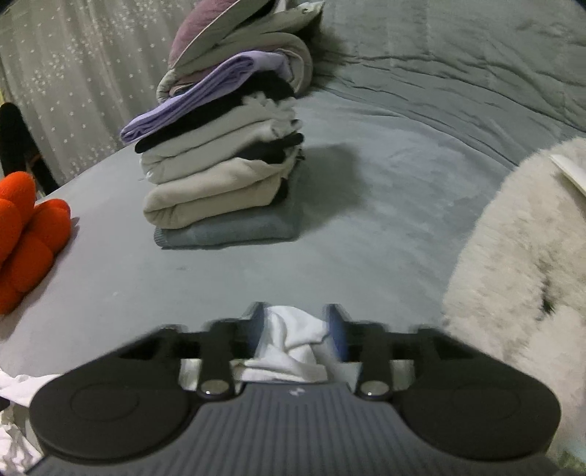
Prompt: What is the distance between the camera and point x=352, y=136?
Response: 43.6 cm

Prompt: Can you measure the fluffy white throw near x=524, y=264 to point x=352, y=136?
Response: 36.4 cm

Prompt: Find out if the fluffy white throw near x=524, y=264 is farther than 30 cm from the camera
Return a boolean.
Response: False

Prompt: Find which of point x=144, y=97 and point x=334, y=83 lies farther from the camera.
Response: Point x=144, y=97

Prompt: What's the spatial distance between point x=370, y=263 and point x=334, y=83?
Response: 68.6 cm

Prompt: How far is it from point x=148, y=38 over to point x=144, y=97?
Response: 51.9 cm

